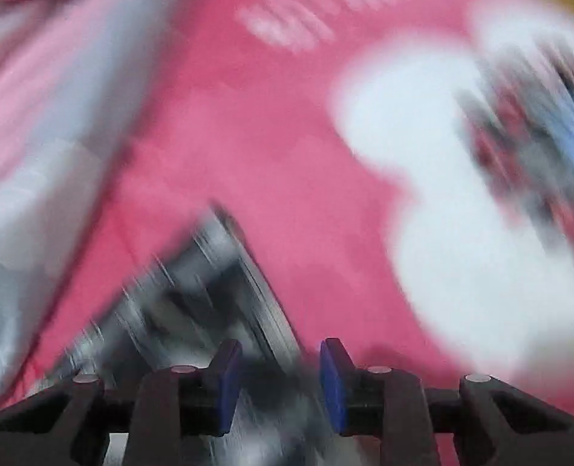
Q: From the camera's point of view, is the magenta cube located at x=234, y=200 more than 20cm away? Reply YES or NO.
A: Can't see any magenta cube.
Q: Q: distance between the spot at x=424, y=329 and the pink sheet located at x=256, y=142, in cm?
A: 15.7
